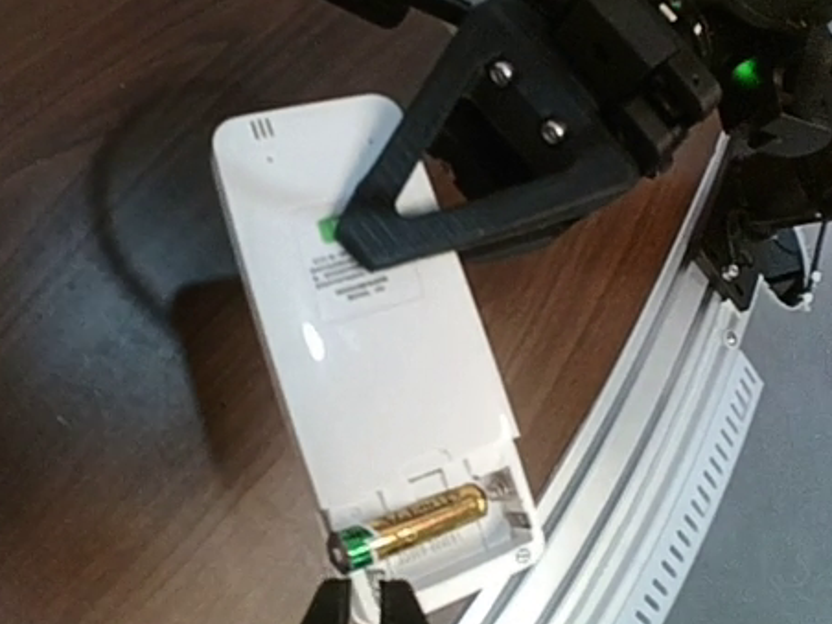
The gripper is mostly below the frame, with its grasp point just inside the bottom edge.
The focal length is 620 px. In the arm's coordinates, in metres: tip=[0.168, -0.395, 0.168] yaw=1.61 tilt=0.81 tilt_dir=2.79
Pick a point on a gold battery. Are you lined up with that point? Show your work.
Gold battery: at (363, 545)
Where the gripper would land if it went straight down: (220, 524)
Offset right in the image ≈ 0.014 m
Offset up in the image ≈ 0.006 m (as if seen from straight overhead; perspective puts the point's pixel below the landing spot)
Image right, in the arm's axes = (cos(yaw), sin(yaw)) = (cos(1.61), sin(1.61)) = (-0.039, 0.999)
Image up, in the arm's axes = (-sin(yaw), cos(yaw)) = (-0.999, -0.039)
Move = offset right * image right + offset up * image up = 0.014 * (-0.039, 0.999) + 0.006 * (-0.999, -0.039) = (-0.007, 0.014) m
Target = tip + move = (0.168, -0.395) + (-0.007, 0.014) = (0.161, -0.381) m
Distance to move = sqrt((-0.007)^2 + 0.014^2) = 0.016 m
Lined up (within 0.02 m)? 0.016 < 0.02, so yes
